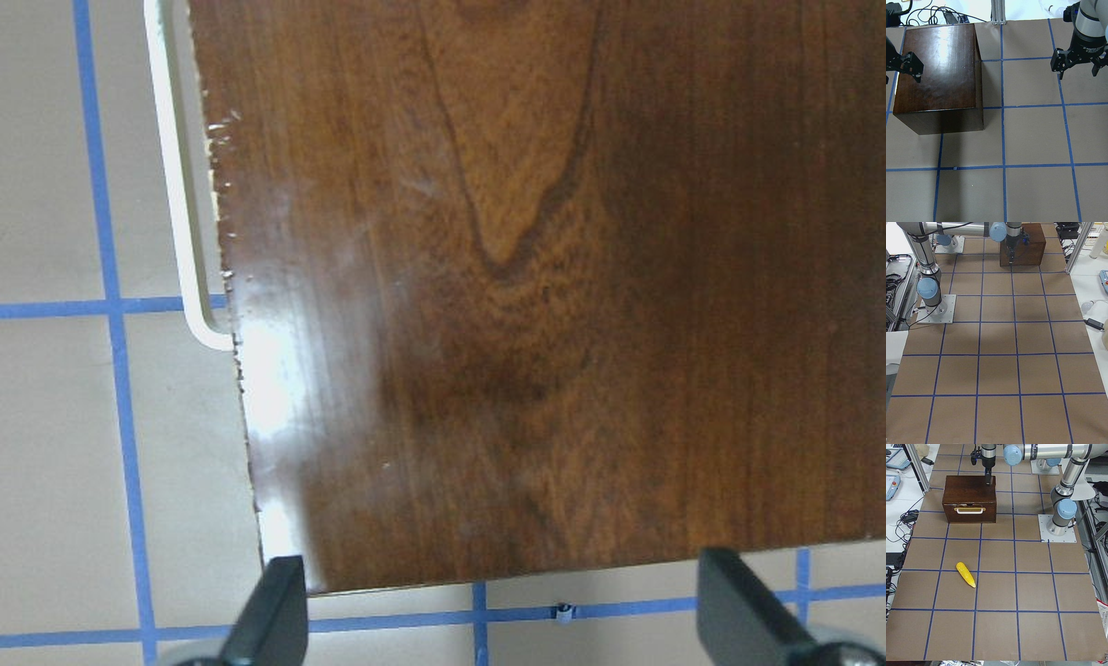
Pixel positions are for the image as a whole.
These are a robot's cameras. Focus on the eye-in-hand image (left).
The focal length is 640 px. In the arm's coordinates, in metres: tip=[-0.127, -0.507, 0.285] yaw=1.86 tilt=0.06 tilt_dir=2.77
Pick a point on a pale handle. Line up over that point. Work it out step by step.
Pale handle: at (172, 181)
Going straight down, the gripper lands at: (474, 475)
Error right in the picture ≈ -0.124 m
Error up in the picture ≈ 0.119 m
Picture right, in the arm's axes = (cos(yaw), sin(yaw)) = (cos(1.86), sin(1.86)) = (-0.285, 0.958)
Picture up, in the arm's axes = (-sin(yaw), cos(yaw)) = (-0.958, -0.285)
Move = error right × picture right + error up × picture up = -0.124 × (-0.285, 0.958) + 0.119 × (-0.958, -0.285) = (-0.079, -0.153) m
Target = tip + move = (-0.127, -0.507) + (-0.079, -0.153) = (-0.206, -0.660) m
Length of the move = √((-0.079)² + (-0.153)²) = 0.172 m
Lined up to begin with (within 0.02 m)? 0.172 ≥ 0.02, so no
